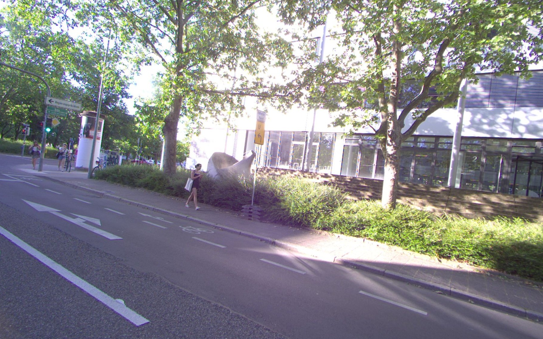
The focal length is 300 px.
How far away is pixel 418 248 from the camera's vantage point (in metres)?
7.35

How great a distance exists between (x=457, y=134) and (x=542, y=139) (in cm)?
569

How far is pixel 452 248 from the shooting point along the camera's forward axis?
6.92m

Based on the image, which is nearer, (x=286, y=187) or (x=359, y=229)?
(x=359, y=229)

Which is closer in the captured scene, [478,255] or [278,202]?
[478,255]

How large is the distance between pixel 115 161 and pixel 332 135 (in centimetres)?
1829

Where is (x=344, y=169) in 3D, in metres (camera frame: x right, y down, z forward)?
(5.70, 0.02, 22.88)

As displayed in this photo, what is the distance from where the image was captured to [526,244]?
657 centimetres

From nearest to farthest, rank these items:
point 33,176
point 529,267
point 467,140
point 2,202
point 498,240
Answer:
point 529,267 → point 498,240 → point 2,202 → point 33,176 → point 467,140

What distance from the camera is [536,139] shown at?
16.1 m

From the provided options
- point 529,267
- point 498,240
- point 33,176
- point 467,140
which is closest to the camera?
point 529,267

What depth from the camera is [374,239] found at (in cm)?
799

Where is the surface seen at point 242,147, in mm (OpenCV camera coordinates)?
(-2712, -2007, 27824)

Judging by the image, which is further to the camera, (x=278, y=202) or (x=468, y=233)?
(x=278, y=202)

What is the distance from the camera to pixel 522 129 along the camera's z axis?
16359 mm

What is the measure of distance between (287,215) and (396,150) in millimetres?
3707

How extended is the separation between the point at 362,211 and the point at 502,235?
3.38 metres

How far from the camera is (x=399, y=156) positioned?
8.29 metres

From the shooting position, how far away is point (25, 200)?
8456 mm

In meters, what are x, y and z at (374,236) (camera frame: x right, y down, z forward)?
(2.80, 1.77, 7.98)

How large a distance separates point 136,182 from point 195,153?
17.1 metres

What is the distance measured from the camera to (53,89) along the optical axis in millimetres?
35102

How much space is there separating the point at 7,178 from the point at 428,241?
16332mm
